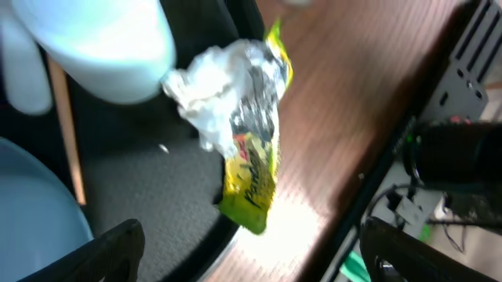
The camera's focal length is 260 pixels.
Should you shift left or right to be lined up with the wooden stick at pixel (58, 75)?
Left.

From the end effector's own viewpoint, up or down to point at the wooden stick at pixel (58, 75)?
Up.

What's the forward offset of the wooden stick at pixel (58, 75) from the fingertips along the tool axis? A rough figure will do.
10 centimetres.

